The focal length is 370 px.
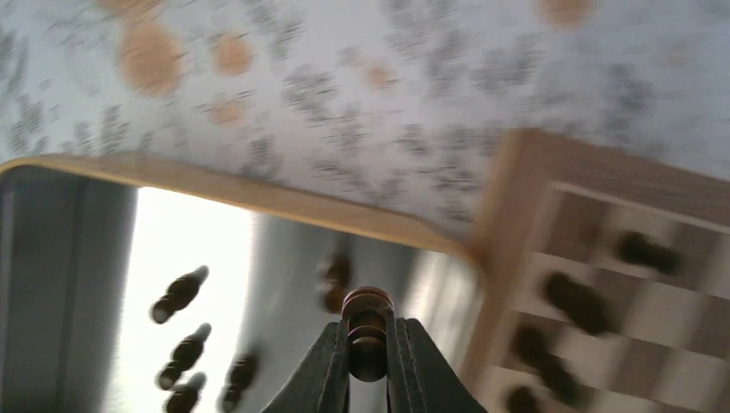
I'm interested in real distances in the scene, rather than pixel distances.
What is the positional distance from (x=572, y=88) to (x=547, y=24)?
34 millimetres

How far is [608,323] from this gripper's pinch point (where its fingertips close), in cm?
10.7

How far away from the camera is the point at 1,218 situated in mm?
130

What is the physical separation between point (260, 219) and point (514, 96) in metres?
0.140

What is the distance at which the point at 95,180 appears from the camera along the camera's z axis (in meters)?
0.175

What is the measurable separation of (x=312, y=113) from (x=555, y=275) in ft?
0.461

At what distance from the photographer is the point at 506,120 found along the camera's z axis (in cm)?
18.5

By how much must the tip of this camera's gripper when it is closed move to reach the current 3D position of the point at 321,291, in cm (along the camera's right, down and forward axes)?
(-2.5, 0.9, 9.7)

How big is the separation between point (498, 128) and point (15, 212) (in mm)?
207

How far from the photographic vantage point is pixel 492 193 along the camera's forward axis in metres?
0.178

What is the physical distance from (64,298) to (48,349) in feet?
0.091

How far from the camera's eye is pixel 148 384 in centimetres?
19.6

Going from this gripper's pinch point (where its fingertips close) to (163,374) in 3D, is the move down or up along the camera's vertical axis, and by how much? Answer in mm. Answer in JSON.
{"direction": "down", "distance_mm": 43}

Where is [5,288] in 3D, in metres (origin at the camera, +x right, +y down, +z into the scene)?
(-0.137, 0.030, 0.139)

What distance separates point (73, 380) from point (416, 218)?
199 millimetres

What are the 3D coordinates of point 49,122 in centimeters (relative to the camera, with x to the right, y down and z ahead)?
(-15.1, -4.1, 17.4)

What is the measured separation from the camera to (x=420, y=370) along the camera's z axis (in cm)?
6.5

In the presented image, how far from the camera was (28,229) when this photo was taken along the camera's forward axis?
0.480ft

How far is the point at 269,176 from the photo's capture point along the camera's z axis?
0.185 meters

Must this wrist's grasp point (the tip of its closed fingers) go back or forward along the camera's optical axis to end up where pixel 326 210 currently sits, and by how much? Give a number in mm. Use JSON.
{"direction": "forward", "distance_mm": 78}

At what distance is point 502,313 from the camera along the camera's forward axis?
17.8 cm

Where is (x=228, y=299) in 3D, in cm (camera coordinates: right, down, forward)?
(-7.2, 4.7, 19.1)
